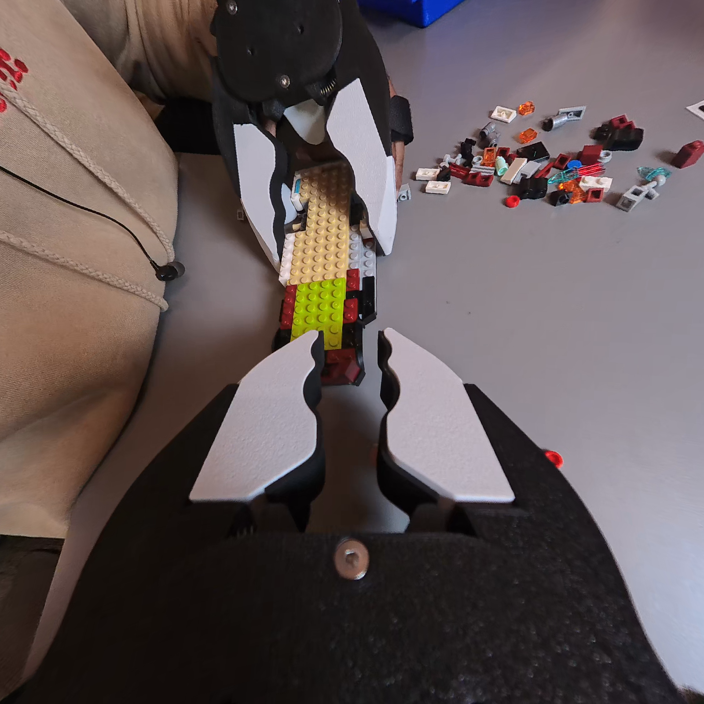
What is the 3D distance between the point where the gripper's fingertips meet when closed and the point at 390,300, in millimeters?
62

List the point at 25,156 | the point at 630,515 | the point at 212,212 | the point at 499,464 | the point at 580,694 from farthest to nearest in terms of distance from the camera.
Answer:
the point at 212,212 > the point at 25,156 > the point at 630,515 > the point at 499,464 > the point at 580,694

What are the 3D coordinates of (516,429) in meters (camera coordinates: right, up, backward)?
(0.044, -0.021, -0.078)

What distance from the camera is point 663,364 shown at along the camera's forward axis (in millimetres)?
142

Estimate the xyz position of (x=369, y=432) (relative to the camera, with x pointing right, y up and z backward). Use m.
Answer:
(0.010, -0.045, -0.167)

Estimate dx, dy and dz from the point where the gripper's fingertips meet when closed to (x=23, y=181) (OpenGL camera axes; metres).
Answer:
(-0.186, 0.088, -0.023)

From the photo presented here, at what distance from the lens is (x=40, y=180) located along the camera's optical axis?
175 mm

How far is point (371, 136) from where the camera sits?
0.17m

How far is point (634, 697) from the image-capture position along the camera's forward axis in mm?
37

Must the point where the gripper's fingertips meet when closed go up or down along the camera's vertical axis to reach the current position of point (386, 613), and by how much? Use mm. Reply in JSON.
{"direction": "down", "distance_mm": 47}

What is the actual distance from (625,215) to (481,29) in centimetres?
24.9

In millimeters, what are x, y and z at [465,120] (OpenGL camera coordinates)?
(92, 188, -239)

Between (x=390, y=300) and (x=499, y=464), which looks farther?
(x=390, y=300)

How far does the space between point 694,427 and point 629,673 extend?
0.14 m

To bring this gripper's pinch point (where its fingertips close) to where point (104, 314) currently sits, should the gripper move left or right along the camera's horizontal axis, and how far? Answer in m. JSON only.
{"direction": "left", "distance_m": 0.166}

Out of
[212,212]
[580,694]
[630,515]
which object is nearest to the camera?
[580,694]

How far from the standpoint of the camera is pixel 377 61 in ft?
0.51

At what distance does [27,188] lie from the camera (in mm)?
169

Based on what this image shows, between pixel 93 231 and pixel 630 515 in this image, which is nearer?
pixel 630 515

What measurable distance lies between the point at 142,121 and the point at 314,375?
30.4 cm

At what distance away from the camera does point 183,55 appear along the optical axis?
0.28m

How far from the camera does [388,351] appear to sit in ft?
0.37

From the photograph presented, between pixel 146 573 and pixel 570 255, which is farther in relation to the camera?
pixel 570 255

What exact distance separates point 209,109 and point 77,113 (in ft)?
0.55

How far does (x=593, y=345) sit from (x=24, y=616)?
1.588 ft

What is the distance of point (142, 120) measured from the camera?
25.3cm

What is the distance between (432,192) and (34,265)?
0.25m
